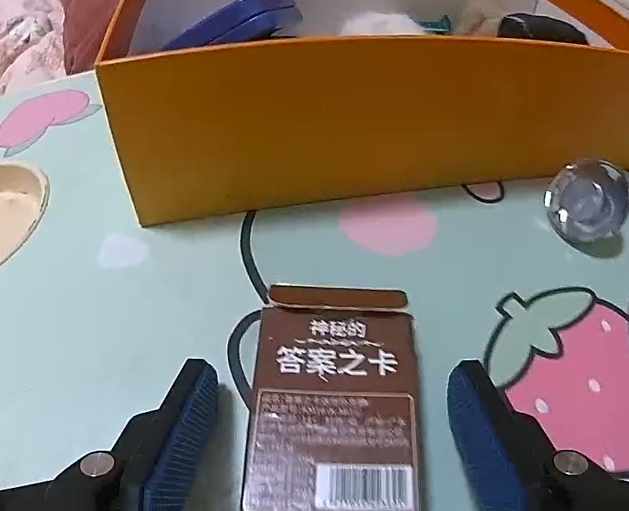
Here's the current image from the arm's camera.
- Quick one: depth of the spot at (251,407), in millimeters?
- 114 millimeters
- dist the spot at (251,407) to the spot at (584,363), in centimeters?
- 10.5 centimeters
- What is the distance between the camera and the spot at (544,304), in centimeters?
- 14.9 centimeters
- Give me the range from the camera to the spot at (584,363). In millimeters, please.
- 134 millimeters
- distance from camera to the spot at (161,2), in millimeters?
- 205 millimeters
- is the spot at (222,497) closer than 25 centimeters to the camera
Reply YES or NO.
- YES
